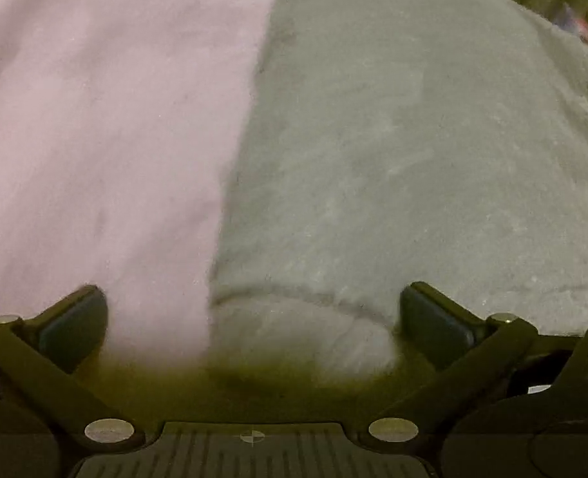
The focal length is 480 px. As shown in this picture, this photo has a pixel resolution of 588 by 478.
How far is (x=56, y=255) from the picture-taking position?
0.531ft

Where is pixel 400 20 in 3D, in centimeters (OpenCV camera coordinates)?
(5.4, -10.5, 21.6)

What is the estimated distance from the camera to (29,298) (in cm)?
15.0

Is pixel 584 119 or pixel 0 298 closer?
pixel 0 298

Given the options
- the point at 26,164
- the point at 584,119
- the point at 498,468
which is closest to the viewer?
the point at 498,468

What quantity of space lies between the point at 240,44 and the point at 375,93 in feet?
0.319

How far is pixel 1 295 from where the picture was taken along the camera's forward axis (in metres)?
0.147

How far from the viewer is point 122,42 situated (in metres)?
0.221

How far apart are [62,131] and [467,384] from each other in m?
0.181

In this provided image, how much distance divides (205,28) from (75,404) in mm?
227

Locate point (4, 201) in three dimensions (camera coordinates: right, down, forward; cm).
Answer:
(-11.1, -1.2, 16.2)

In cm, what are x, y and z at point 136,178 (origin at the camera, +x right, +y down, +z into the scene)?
(-6.4, -2.4, 18.9)

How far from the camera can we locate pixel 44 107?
0.187m

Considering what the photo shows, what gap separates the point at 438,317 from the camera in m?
0.128

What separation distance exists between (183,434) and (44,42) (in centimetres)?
21.5

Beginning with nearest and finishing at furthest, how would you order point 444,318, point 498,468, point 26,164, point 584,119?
1. point 498,468
2. point 444,318
3. point 26,164
4. point 584,119

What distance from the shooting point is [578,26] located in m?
0.913

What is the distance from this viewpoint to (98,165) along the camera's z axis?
0.185m

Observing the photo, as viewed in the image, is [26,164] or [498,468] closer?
[498,468]

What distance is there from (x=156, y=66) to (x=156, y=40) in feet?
0.066

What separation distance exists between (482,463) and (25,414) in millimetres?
66

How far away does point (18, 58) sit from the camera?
0.630ft

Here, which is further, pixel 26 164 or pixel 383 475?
pixel 26 164
